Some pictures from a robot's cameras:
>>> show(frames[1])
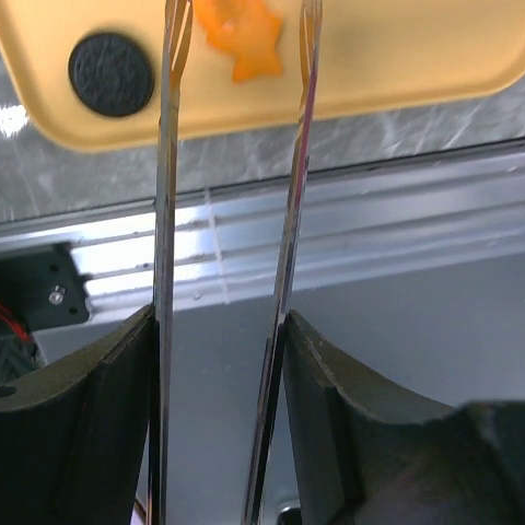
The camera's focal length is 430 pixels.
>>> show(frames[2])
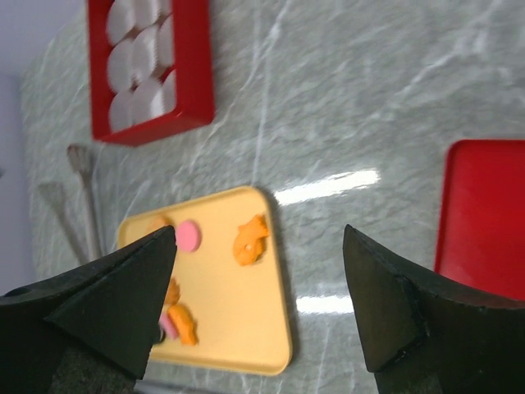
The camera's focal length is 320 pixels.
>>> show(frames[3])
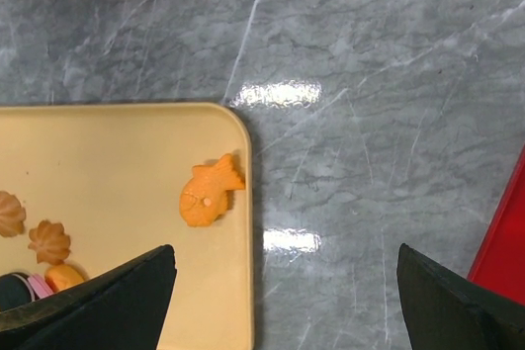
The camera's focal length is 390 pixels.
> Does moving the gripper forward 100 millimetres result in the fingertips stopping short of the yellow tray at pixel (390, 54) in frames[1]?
yes
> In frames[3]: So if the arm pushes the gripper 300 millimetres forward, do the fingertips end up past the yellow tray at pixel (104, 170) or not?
yes
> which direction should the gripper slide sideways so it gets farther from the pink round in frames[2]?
right
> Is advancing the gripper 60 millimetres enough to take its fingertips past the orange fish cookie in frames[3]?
no
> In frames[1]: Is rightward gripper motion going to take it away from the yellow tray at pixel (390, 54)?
no
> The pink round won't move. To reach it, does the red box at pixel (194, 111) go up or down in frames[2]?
down
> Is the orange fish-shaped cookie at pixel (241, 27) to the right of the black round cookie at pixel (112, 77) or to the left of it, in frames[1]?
right
